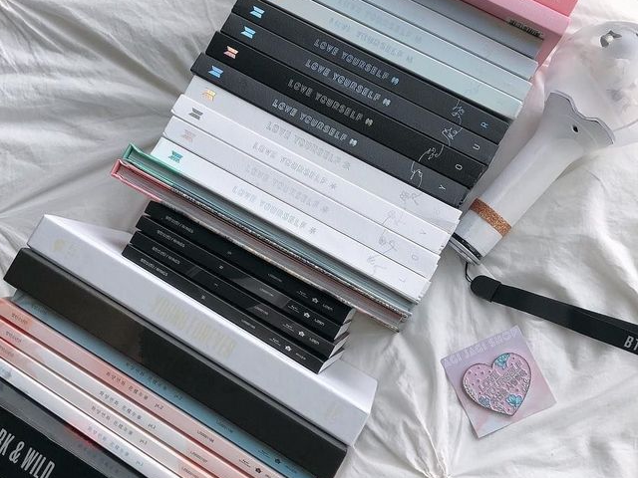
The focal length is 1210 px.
Operator: What distance is the white light stick handle from the camera at (meters)?
Robot: Approx. 0.806 meters
Operator: What's the range from the camera to the light pink album spine @ (x=150, y=405) (meters)?
Robot: Approx. 0.765 meters
Operator: What's the distance to the stack of albums @ (x=365, y=74) from the camera position (meters)?
Robot: Approx. 0.774 meters
